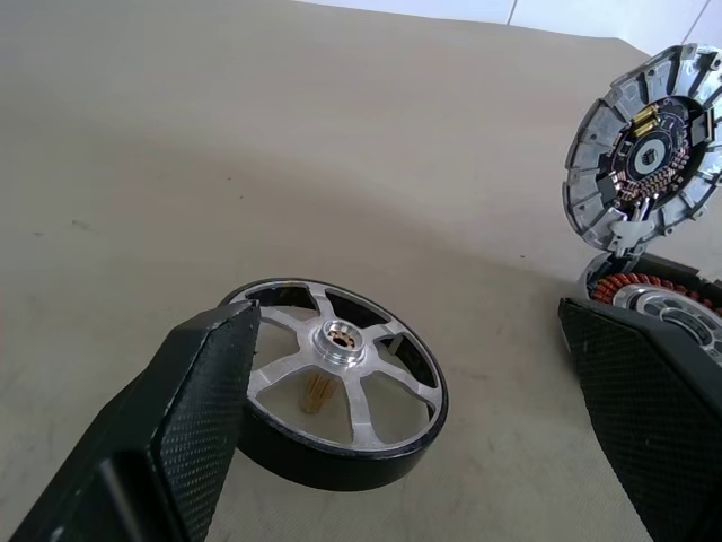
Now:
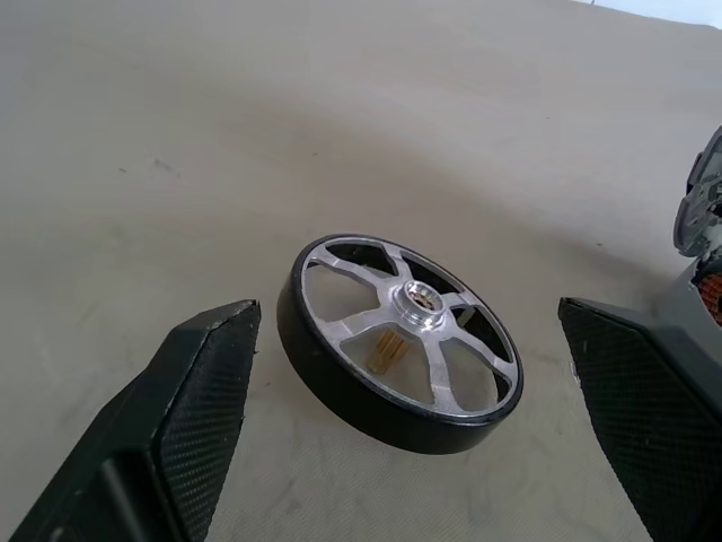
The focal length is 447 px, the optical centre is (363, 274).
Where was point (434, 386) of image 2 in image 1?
[355, 424]
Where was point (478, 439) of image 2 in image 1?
[405, 470]
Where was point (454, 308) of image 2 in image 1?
[379, 340]
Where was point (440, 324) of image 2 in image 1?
[362, 360]
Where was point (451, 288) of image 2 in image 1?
[379, 319]
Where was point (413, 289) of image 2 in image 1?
[333, 328]
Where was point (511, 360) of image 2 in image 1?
[436, 385]
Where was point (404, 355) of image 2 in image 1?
[333, 392]
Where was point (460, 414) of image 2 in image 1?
[381, 448]
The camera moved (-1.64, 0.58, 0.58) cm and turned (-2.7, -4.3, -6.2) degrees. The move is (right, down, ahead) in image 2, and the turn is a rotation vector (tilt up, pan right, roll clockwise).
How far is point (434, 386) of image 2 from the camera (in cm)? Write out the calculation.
In image 1: (355, 424)
Lens distortion: small
Without the rotation = (355, 424) rotated by (2.7, 4.3, 6.2) degrees = (374, 401)
Shift in x = 374 − 434 = -60 px
Pixels from centre = 374 − 363 = 11 px
Depth = (focal length × move right − pixels from centre × move ahead) / shift = (447 × (-1.64) − 11 × 0.58) / (-60) = (-733.08 − 6.38) / (-60) = -739.46 / (-60) = 12.3 cm
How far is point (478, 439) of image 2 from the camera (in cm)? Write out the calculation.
In image 1: (405, 470)
Lens distortion: small
Without the rotation = (405, 470) rotated by (2.7, 4.3, 6.2) degrees = (418, 452)
Shift in x = 418 − 478 = -60 px
Pixels from centre = 418 − 363 = 55 px
Depth = (focal length × move right − pixels from centre × move ahead) / shift = (447 × (-1.64) − 55 × 0.58) / (-60) = (-733.08 − 31.9) / (-60) = -764.98 / (-60) = 12.7 cm
